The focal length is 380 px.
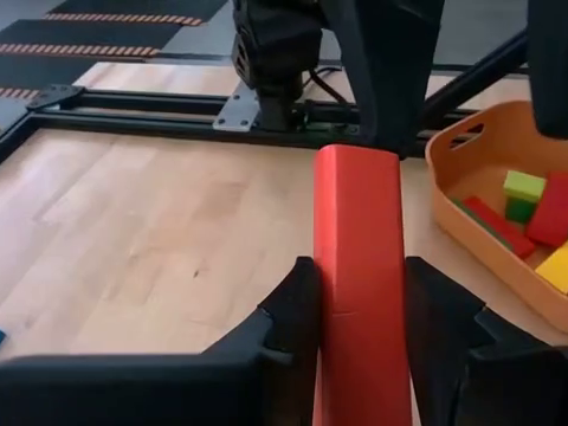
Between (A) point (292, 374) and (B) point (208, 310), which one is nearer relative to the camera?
(A) point (292, 374)

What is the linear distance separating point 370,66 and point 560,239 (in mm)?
300

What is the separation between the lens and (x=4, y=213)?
1.552ft

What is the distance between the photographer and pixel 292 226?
15.66 inches

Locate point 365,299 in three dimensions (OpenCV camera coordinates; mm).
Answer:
(20, 21, 93)

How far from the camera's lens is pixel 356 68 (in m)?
0.116

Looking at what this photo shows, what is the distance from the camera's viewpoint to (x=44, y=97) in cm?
60.3

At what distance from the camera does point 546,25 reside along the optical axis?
0.225ft

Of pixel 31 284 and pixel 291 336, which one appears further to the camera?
pixel 31 284

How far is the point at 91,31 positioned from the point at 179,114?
2.992 meters

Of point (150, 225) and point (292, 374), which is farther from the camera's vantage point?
point (150, 225)

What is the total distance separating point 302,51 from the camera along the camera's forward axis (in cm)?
38.2

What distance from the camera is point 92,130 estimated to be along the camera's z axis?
56.0cm

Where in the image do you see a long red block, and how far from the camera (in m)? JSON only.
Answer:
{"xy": [359, 247], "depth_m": 0.097}

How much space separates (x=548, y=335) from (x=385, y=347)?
277 millimetres

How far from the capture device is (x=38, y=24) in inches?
125.33

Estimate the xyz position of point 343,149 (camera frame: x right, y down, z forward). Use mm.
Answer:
(17, -18, 107)

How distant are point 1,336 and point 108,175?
0.691ft
